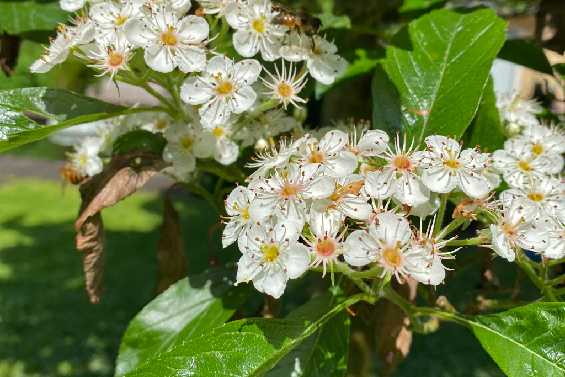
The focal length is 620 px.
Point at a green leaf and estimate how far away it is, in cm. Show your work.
Location: (444, 69)
Edges: (412, 133), (474, 11)
Span in the image = sqrt((474 - 412)^2 + (133 - 11)^2) = 137 px
Actual span ≈ 4.1 cm
Distance from the camera = focal length * actual span / span in the image = 620 * 4.1 / 137 = 18.6 cm
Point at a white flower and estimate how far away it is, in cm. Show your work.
Location: (169, 40)
Edges: (126, 21), (205, 54)
Span in the image = sqrt((205 - 126)^2 + (54 - 21)^2) = 86 px
Actual span ≈ 2.3 cm
Distance from the camera = focal length * actual span / span in the image = 620 * 2.3 / 86 = 16.6 cm
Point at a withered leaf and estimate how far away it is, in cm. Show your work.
Location: (170, 250)
Edges: (166, 289), (168, 195)
Span in the image = sqrt((168 - 166)^2 + (289 - 195)^2) = 94 px
Actual span ≈ 3.3 cm
Distance from the camera = focal length * actual span / span in the image = 620 * 3.3 / 94 = 21.8 cm
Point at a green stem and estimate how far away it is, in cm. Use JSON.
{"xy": [468, 241], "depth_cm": 14.9}
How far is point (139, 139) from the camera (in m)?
0.18
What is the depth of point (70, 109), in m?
0.18
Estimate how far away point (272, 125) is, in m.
0.19
